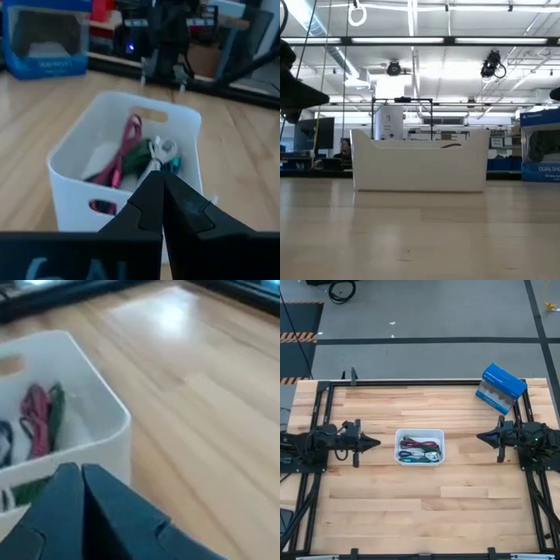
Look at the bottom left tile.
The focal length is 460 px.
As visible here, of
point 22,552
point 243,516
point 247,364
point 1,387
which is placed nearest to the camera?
point 22,552

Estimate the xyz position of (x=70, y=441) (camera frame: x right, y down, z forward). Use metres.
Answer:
(-0.060, 0.018, 0.389)

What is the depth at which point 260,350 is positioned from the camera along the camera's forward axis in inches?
19.70

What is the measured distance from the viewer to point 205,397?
17.17 inches

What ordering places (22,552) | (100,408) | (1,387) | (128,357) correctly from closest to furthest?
(22,552) < (100,408) < (1,387) < (128,357)

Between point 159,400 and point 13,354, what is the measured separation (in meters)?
0.142

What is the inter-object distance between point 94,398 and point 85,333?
280mm

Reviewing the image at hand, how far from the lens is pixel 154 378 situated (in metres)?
0.477

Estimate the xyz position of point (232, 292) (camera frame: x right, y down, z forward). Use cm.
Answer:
(11.8, -17.0, 64.0)

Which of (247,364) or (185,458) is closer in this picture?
(185,458)

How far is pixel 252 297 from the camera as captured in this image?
60.5 cm

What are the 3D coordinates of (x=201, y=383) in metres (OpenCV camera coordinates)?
(0.055, -0.036, 0.458)

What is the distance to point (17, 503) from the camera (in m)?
0.256

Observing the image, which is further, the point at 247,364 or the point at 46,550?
the point at 247,364

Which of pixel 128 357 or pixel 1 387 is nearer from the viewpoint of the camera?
pixel 1 387

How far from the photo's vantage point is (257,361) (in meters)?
0.480

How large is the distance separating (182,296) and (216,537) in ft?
1.512

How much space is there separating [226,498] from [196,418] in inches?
3.90

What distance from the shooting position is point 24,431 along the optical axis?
15.69 inches

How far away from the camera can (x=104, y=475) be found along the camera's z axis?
9.9 centimetres

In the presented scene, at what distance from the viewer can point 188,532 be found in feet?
0.982

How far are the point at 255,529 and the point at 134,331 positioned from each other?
35.1cm

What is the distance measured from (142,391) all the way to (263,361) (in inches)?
4.76
